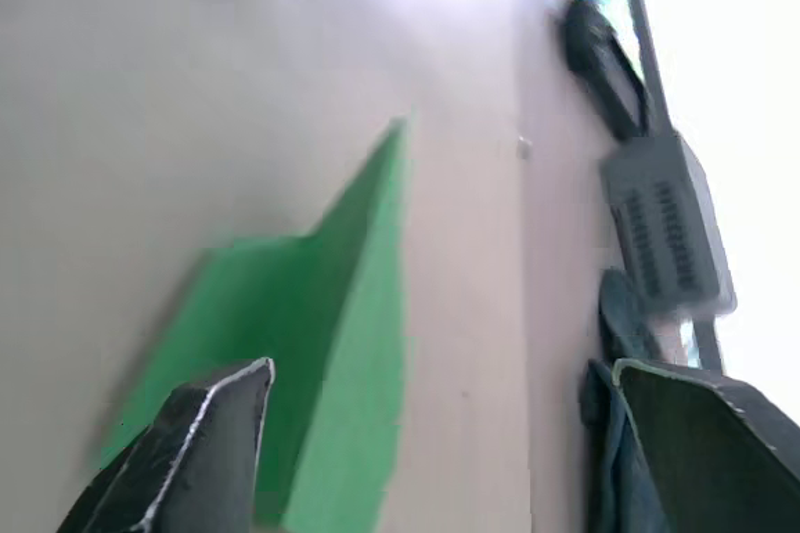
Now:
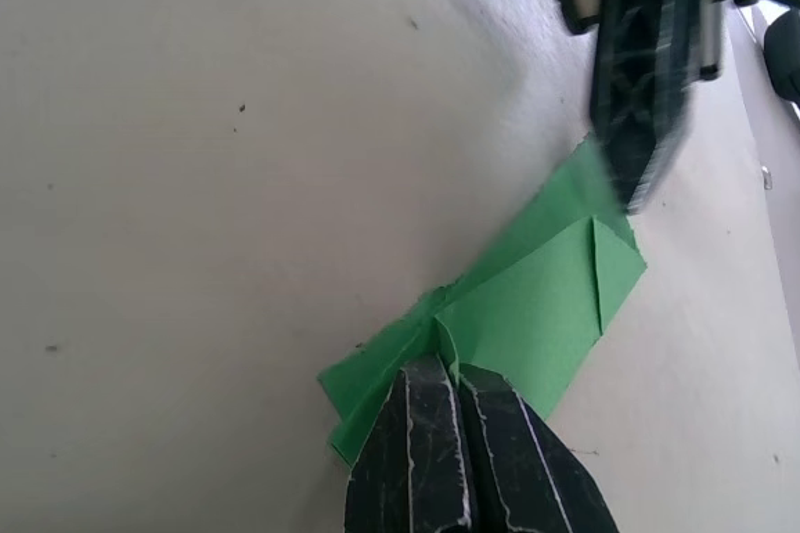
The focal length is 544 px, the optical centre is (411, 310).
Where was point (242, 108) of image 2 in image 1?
out of view
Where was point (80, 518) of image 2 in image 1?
out of view
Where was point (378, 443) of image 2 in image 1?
on the gripper
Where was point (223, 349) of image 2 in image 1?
out of view
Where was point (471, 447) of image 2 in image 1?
on the gripper
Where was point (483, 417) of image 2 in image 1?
on the gripper
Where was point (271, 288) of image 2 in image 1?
out of view
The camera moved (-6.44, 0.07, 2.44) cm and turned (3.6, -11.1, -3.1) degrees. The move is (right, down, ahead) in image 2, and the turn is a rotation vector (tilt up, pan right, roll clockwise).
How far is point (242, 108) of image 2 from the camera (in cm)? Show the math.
In image 1: out of view, so can't triangulate
Depth by eye ≈ 11.1 cm
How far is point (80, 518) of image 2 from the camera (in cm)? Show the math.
In image 1: out of view, so can't triangulate
Depth by eye ≈ 7.6 cm
